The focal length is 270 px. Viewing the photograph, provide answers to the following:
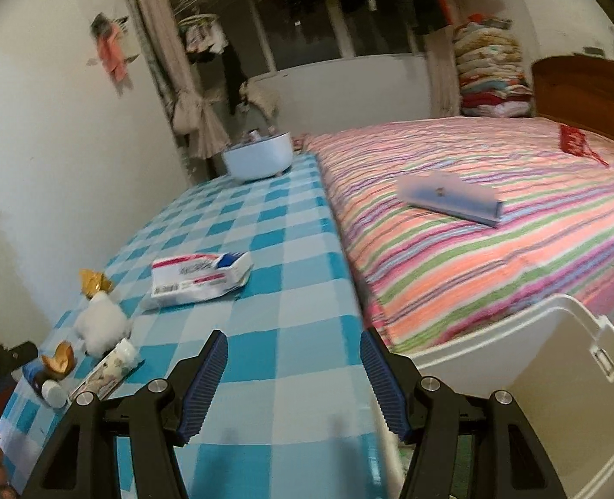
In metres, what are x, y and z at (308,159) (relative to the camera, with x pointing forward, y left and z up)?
(0.877, -0.006, 0.305)

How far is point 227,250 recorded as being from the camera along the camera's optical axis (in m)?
0.417

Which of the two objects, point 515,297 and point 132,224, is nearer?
point 515,297

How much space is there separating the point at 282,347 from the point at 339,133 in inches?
52.17

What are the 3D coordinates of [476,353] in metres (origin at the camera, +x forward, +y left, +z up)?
(0.170, -0.137, -0.080)

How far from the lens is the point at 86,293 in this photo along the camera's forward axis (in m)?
0.340

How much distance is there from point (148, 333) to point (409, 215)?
1.251ft

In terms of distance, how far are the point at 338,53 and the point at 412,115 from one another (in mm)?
1014

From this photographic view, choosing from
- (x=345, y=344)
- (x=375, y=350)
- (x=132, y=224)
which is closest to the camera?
(x=375, y=350)

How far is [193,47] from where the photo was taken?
1323 millimetres

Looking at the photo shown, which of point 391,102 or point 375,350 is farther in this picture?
point 391,102

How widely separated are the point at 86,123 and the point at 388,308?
1.163 m

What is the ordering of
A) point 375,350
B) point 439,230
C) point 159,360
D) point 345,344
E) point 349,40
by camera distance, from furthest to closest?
point 349,40, point 439,230, point 159,360, point 345,344, point 375,350

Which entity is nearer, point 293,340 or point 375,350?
point 375,350

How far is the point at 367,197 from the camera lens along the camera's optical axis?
479mm

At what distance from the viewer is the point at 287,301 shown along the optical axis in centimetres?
27.0

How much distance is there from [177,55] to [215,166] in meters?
1.016

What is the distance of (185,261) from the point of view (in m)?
0.313

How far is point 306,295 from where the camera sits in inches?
10.75

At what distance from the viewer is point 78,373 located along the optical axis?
0.724ft

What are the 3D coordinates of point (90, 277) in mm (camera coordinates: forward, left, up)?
(349, 371, -42)

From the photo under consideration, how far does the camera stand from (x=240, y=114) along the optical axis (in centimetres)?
185.4
